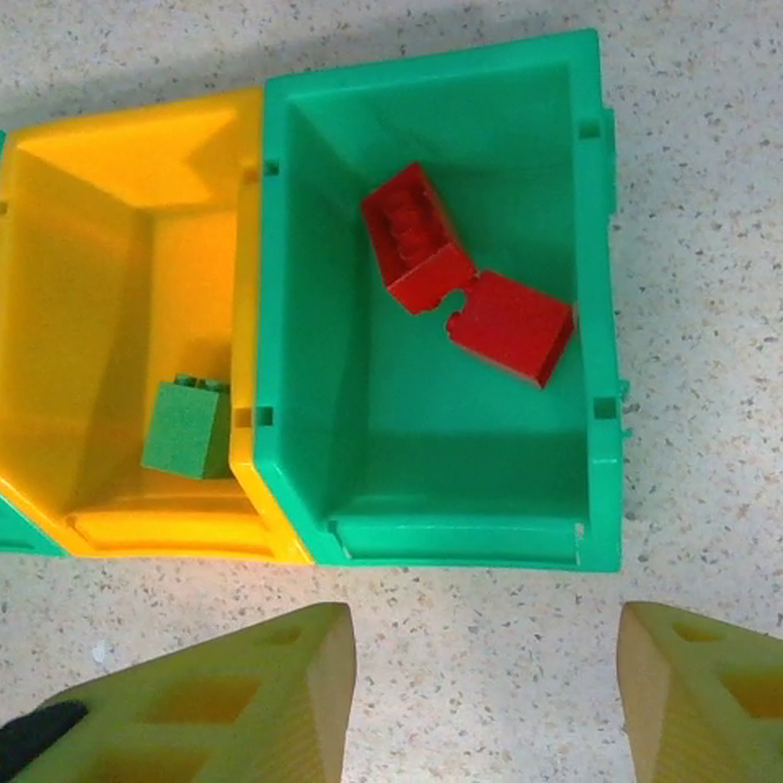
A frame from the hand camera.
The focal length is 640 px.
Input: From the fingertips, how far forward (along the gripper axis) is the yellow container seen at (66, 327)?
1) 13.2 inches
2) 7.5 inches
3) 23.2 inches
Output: 2
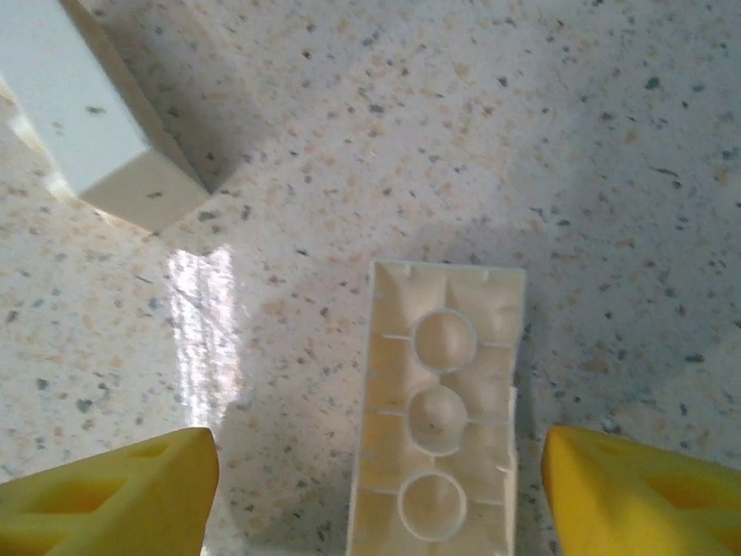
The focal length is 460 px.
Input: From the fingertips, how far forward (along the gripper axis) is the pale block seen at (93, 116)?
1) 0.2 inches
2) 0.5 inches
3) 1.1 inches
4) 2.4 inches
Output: 3
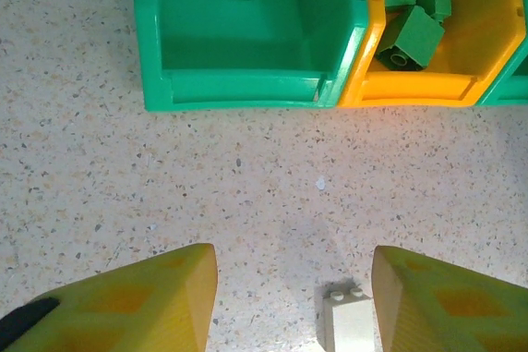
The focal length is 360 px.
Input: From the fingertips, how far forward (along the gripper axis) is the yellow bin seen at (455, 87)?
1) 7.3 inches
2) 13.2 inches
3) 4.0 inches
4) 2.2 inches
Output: 1
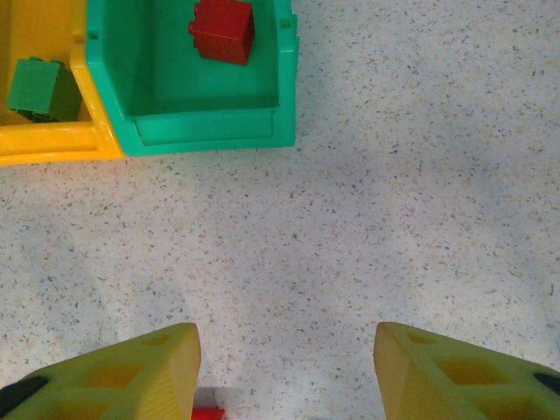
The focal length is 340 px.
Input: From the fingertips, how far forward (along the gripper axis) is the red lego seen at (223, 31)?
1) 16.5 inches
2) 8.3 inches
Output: 2
